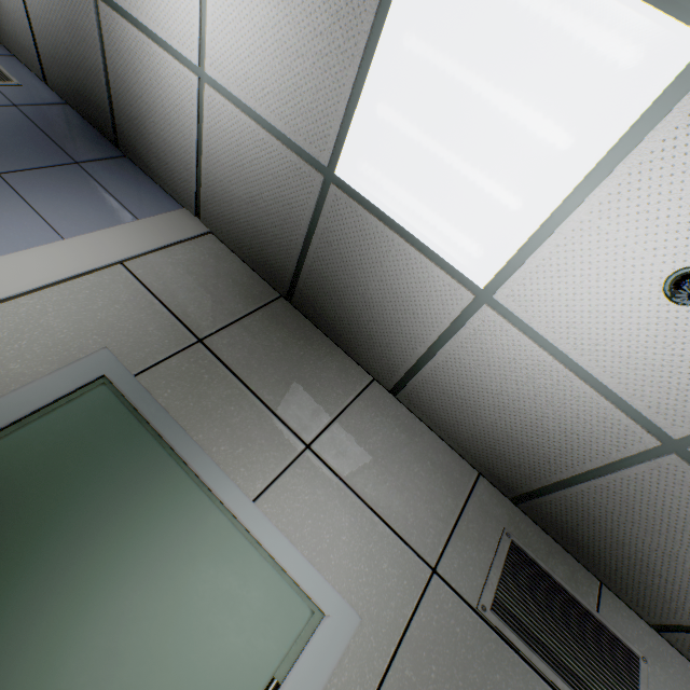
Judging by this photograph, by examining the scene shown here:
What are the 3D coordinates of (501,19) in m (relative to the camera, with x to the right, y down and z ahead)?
(0.51, -1.06, 1.13)

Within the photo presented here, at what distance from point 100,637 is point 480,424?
1.94 metres

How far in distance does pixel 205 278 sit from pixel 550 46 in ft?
7.04

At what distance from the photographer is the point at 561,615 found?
188 centimetres

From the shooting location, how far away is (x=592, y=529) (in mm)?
1922

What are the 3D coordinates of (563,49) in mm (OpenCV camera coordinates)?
(682, -924, 1077)

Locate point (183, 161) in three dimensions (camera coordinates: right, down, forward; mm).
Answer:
(-1141, -1301, 2441)

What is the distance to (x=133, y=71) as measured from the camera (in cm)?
229

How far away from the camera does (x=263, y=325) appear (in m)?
2.35

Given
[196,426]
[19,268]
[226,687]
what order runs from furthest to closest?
[19,268], [196,426], [226,687]

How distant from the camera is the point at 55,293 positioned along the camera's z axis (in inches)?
77.5

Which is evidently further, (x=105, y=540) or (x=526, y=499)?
(x=526, y=499)

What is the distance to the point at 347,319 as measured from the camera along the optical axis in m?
2.25

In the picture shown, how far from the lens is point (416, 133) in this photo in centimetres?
145

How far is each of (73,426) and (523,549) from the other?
2493mm

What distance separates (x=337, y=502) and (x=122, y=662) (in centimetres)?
101

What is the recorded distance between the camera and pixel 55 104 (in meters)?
2.96

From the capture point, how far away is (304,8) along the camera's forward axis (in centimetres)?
147

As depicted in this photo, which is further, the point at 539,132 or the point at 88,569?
the point at 88,569

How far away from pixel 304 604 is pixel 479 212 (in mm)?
1856

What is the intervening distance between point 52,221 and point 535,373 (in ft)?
9.94

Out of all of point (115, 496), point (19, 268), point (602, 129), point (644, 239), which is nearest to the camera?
point (602, 129)
